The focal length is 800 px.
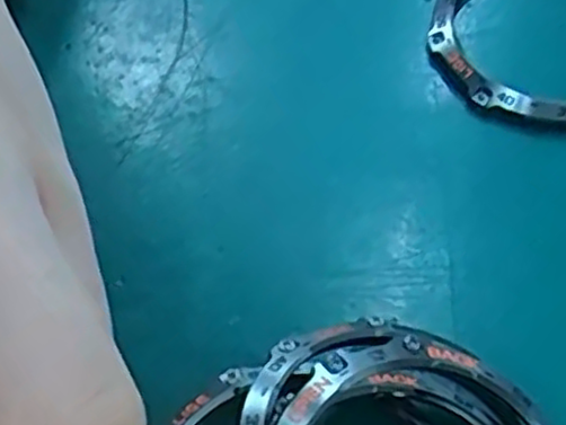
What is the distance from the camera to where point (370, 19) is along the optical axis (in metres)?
0.178

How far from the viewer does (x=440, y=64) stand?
0.515ft

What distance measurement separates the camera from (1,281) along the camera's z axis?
91 mm

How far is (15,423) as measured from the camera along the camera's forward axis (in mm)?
85

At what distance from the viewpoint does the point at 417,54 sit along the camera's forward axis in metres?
0.164

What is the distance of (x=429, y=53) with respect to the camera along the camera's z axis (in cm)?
16.0

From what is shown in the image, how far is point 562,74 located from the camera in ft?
0.574
